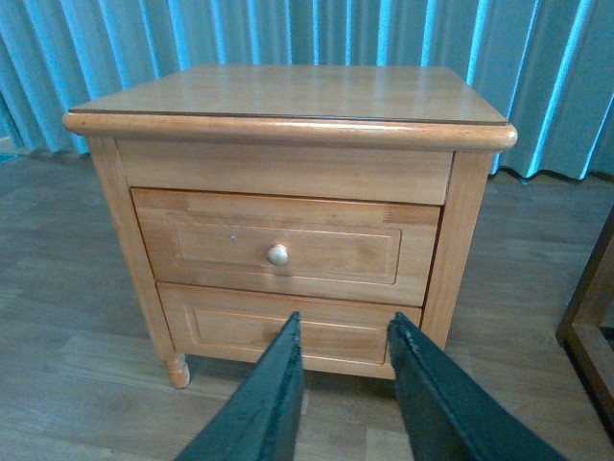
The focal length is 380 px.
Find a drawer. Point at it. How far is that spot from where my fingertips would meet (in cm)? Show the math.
Where the fingertips would meet: at (337, 321), depth ~ 10.0 cm
Drawer: at (352, 250), depth ~ 46.6 cm
Forward = object depth - fingertip depth = 46.6 - 10.0 = 36.6 cm
Right of the fingertips ~ 4.7 cm
Down from the fingertips ~ -0.4 cm
Distance = sqrt(forward**2 + right**2 + down**2) = sqrt(36.6**2 + 4.7**2 + (-0.4)**2) = 36.9 cm
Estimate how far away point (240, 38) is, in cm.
138.2
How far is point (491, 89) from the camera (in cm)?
132.6
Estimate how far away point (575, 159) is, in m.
1.37
